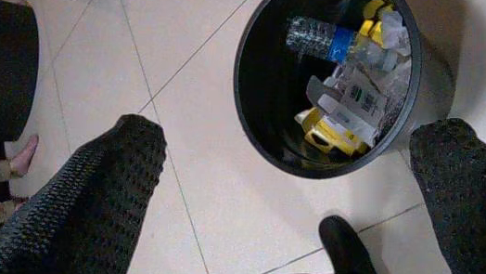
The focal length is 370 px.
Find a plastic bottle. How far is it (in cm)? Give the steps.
Location: (329, 42)
Opposite edges: (288, 31), (396, 58)
Size in the image = √((396 - 288)² + (58 - 31)²) = 111 px
True size ≈ 15.5 cm
Distance = focal length · true size / size in the image = 370 · 15.5 / 111 = 51.7 cm
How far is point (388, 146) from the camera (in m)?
0.399
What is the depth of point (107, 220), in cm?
7.0
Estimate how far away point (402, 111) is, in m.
0.388
